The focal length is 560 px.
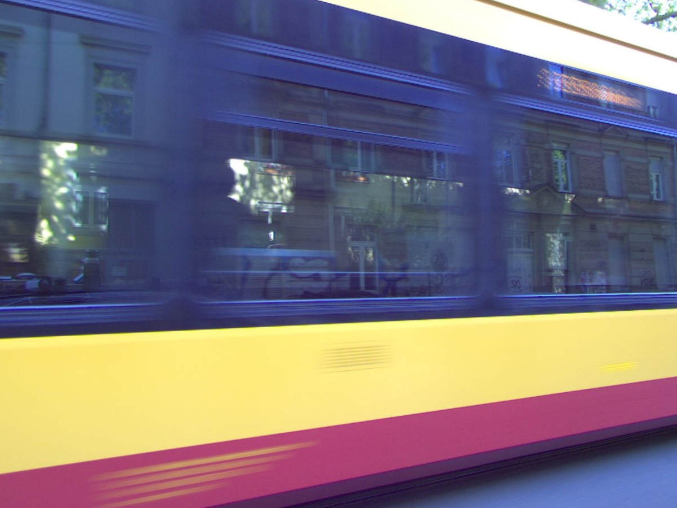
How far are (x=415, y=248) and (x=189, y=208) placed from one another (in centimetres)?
248

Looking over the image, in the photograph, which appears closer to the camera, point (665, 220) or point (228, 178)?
point (228, 178)

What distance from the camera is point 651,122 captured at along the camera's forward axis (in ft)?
13.7

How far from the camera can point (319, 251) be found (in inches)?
110

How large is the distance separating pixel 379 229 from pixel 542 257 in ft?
5.66

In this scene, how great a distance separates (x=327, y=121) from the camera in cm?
276

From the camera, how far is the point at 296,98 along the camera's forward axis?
9.51ft

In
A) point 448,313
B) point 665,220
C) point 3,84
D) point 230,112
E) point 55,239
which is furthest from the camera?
point 665,220

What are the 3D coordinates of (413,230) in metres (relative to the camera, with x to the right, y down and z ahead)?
(0.44, -0.13, 3.28)

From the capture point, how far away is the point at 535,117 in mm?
3549

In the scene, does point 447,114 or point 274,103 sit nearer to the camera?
point 274,103

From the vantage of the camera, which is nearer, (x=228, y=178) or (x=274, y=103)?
(x=274, y=103)

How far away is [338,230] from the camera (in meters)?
2.84

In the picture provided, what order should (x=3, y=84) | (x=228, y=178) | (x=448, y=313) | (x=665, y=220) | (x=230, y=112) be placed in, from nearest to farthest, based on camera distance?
(x=448, y=313) → (x=3, y=84) → (x=230, y=112) → (x=228, y=178) → (x=665, y=220)

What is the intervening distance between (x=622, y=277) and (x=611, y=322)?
88cm

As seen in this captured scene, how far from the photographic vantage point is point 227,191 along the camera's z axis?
191 inches

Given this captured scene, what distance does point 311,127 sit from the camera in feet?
9.37

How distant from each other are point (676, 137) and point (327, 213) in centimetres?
320

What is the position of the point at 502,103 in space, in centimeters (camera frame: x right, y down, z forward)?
(102, -90, 345)

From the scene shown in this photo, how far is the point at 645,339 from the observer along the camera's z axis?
4.06 meters

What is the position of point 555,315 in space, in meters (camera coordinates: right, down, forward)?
(1.42, 0.38, 3.59)

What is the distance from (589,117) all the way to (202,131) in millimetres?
3115

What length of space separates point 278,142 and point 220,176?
2.28 m
